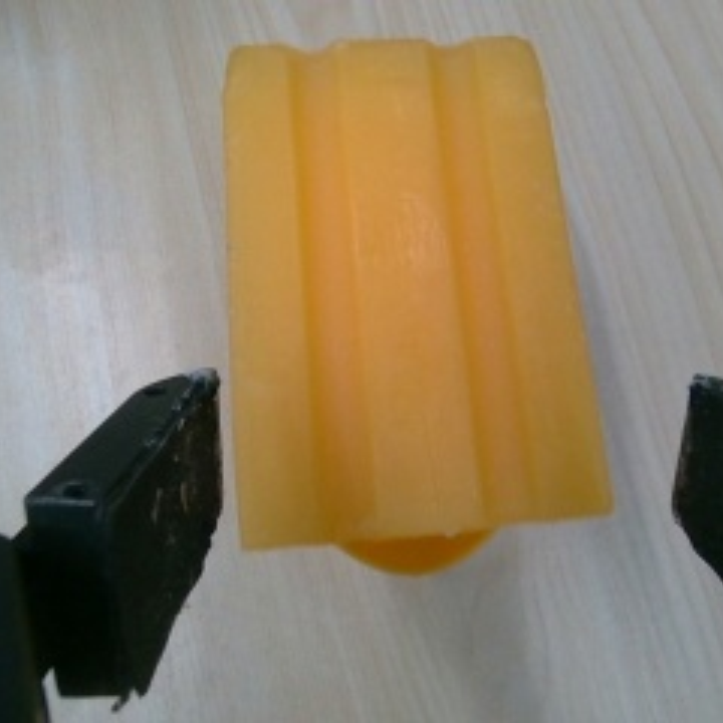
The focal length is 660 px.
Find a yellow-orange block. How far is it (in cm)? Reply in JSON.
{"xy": [420, 426], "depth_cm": 12.5}
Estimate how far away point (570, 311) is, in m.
0.131
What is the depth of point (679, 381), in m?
0.220
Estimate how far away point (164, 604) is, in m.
0.078
